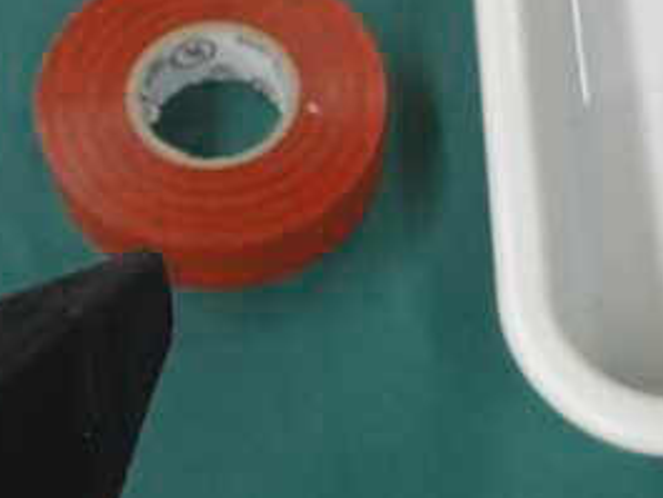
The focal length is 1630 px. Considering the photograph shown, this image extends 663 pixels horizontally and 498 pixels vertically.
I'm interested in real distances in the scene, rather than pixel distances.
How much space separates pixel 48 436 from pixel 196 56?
0.774ft

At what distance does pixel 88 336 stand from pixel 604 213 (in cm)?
23.1

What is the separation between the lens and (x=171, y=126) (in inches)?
14.06

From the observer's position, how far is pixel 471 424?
32.4cm

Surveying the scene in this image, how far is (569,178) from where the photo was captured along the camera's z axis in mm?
351

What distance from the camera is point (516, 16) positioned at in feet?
1.061

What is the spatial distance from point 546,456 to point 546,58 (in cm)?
8.7

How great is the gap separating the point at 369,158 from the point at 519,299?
5.2 centimetres

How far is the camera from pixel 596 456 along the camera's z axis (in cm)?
32.1

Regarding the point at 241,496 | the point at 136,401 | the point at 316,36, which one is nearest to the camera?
the point at 136,401

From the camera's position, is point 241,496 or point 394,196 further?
point 394,196

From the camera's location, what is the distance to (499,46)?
320 mm

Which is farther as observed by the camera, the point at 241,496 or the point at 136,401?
the point at 241,496

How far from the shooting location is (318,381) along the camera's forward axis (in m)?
0.329

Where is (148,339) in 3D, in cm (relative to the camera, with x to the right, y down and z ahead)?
(-1.7, 0.8, 15.0)

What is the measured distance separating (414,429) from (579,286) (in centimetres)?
4.8

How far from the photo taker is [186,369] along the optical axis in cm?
33.0

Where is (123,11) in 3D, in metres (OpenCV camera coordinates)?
(-0.044, -0.051, 0.351)

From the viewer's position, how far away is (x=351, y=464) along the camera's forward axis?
1.051ft

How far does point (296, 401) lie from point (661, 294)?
0.264 feet

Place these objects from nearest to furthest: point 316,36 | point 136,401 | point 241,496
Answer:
point 136,401 → point 241,496 → point 316,36

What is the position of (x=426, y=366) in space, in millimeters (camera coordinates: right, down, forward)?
(19, 24, 330)
